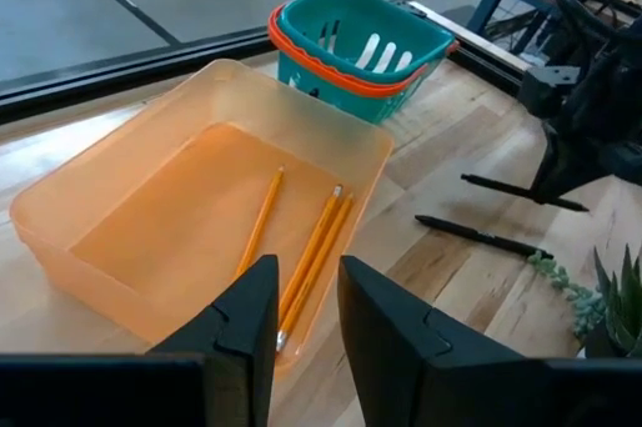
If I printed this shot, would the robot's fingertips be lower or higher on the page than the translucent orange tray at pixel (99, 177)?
lower
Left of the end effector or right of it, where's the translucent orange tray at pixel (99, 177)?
left
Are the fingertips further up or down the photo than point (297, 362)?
up
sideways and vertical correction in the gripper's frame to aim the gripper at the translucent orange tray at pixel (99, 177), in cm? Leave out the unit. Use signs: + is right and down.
(-14.1, 2.6)
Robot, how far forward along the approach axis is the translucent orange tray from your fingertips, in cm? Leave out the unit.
18.6
